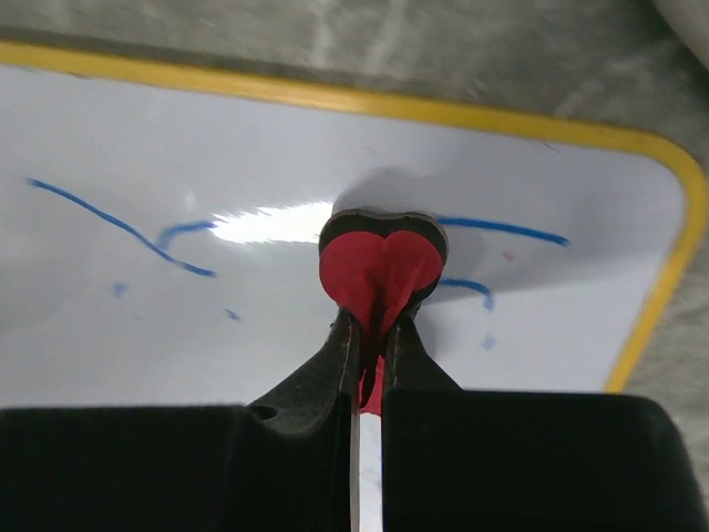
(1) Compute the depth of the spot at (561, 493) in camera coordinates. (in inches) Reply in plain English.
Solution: The camera sees the spot at (561, 493) at a depth of 1.1 inches.
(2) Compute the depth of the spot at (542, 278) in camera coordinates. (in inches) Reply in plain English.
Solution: The camera sees the spot at (542, 278) at a depth of 5.9 inches.
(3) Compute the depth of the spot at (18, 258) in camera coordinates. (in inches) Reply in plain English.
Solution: The camera sees the spot at (18, 258) at a depth of 7.0 inches.
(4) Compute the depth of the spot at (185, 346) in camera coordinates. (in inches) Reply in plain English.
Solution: The camera sees the spot at (185, 346) at a depth of 7.4 inches.
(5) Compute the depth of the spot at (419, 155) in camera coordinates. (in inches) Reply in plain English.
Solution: The camera sees the spot at (419, 155) at a depth of 5.3 inches.
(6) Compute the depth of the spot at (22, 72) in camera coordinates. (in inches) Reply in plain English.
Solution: The camera sees the spot at (22, 72) at a depth of 5.6 inches.
